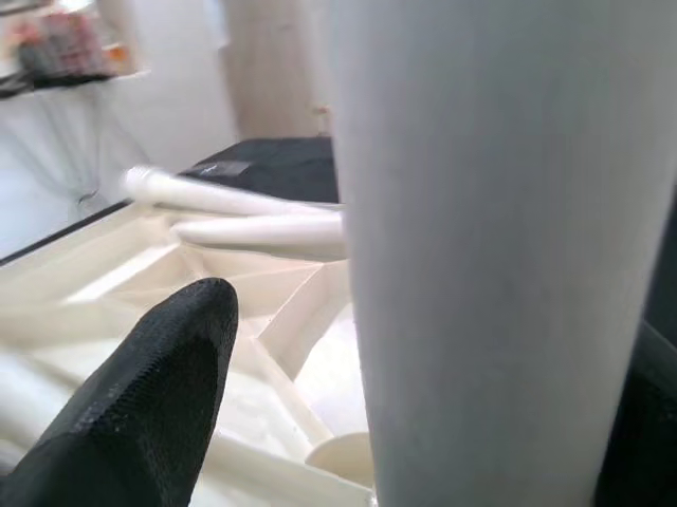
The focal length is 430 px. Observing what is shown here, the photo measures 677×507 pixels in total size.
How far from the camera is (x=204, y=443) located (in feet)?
0.24

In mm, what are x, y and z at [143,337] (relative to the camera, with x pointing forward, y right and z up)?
(70, -31, -15)

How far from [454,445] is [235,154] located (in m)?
0.80

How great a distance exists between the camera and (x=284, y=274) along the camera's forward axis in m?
0.34

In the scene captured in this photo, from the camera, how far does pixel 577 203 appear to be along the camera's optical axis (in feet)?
0.14

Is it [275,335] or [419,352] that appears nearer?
[419,352]

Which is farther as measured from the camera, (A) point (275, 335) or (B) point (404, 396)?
(A) point (275, 335)

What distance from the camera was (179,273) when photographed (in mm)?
378

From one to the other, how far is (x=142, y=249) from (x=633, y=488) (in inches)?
19.05

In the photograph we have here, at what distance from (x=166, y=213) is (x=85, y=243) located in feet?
0.29

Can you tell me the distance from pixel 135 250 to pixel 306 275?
0.777 ft

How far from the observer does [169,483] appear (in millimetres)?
65

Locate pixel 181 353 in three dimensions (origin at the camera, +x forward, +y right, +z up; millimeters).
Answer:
(69, -25, -17)

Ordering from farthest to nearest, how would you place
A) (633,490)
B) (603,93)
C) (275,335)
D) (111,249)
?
(111,249) > (275,335) > (633,490) > (603,93)

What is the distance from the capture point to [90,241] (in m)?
0.46

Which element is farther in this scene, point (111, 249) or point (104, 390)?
point (111, 249)

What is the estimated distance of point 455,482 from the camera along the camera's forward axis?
0.06 metres

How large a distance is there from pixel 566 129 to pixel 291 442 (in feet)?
0.66

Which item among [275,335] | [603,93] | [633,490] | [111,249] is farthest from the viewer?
[111,249]

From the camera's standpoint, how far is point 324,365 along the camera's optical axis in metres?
0.26

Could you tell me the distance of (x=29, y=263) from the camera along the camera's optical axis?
0.42 meters

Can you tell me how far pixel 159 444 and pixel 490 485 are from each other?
0.05 metres

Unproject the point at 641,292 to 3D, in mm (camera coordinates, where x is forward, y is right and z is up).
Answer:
(53, 38, -6)
